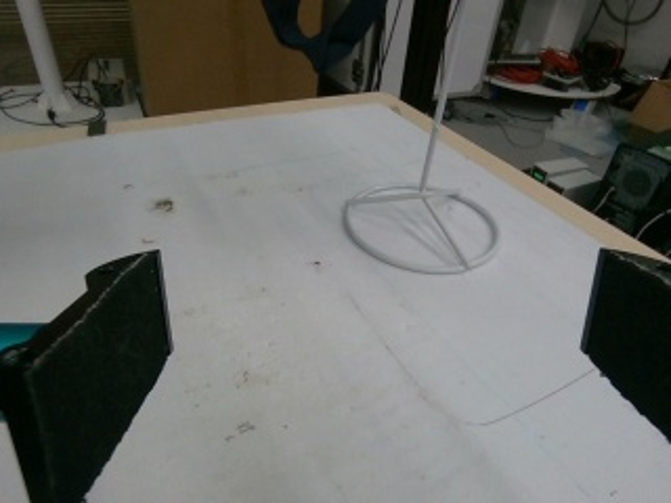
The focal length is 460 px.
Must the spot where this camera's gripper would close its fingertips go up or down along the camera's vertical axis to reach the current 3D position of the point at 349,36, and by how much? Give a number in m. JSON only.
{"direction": "up", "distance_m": 0.120}

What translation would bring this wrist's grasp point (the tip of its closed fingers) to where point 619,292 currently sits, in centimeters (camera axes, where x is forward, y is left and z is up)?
(-2.8, -4.6, -0.1)

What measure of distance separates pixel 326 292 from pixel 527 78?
2.776 metres

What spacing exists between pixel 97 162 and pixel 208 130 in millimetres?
134

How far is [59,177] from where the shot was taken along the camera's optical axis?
0.437 m

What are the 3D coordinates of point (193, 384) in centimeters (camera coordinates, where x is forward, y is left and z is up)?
(25.8, 8.1, -7.6)

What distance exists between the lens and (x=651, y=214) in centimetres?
141.7

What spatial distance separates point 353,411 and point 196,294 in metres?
0.139

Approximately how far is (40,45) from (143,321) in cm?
246.9

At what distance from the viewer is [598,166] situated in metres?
2.101

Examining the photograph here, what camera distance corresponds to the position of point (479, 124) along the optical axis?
245.8 centimetres

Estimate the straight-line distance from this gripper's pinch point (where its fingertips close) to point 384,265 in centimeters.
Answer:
24.8

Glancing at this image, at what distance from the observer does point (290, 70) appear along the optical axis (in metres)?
2.057

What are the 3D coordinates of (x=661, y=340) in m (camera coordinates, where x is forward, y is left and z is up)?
(0.076, -0.054, -0.015)

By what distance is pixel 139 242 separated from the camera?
14.23 inches

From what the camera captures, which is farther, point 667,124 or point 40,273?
point 667,124

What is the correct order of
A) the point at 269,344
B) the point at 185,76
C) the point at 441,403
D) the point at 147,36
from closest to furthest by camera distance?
the point at 441,403, the point at 269,344, the point at 147,36, the point at 185,76

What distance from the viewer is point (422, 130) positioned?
59.1 cm

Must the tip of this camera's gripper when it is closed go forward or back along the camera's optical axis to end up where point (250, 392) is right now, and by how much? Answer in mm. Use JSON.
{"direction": "forward", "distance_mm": 144}

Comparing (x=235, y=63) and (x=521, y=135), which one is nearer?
(x=235, y=63)

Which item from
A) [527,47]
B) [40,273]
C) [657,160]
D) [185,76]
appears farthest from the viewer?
[527,47]

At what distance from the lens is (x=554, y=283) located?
1.166 feet

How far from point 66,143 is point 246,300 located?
335 millimetres

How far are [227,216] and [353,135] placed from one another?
230 mm

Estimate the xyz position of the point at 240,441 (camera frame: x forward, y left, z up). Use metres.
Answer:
(0.233, 0.049, -0.098)

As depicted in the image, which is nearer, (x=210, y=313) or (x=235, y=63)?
(x=210, y=313)

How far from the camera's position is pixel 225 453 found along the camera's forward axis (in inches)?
8.96
